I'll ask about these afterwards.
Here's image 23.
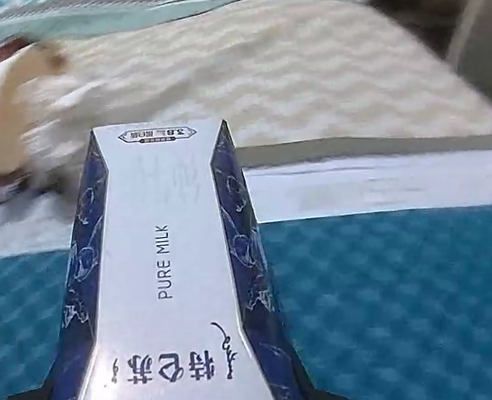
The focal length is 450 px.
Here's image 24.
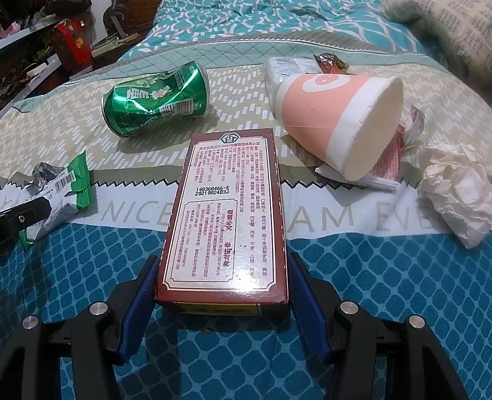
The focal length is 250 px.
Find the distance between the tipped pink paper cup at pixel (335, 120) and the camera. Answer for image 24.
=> about 5.4 inches
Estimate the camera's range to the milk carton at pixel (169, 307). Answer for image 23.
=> about 3.4 inches
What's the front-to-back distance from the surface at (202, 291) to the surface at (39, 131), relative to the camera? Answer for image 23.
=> about 4.0 inches
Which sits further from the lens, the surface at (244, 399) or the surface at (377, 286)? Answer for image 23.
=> the surface at (377, 286)
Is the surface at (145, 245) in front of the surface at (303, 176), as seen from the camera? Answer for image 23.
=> yes
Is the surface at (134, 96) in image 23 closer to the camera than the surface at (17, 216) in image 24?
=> no
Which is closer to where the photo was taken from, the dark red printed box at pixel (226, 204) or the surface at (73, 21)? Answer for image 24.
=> the dark red printed box at pixel (226, 204)
